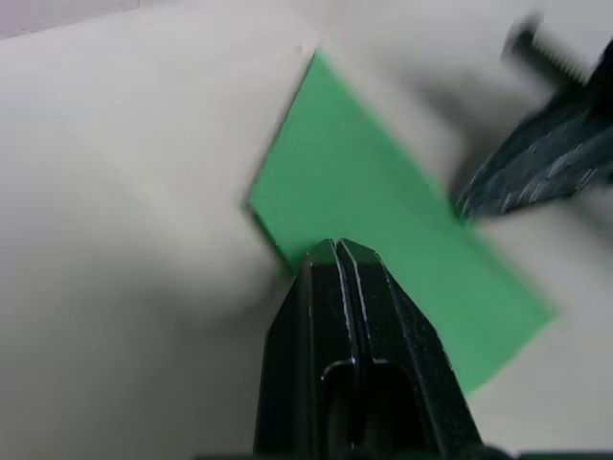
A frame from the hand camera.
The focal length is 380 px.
> Would you say the point at (323, 144) is behind the point at (105, 195), depth-wise, from the camera's view? Answer yes or no.
yes
> Camera distance of the point at (288, 156) (centimeters)?
Roughly 12.1 centimeters from the viewpoint.
> From the camera, how far is the point at (455, 221) (centimeters)?
12.5 centimeters, roughly.
> How far does the point at (149, 255) lie from the point of view of this shot (centimeters)?
It's about 9.7 centimeters away.
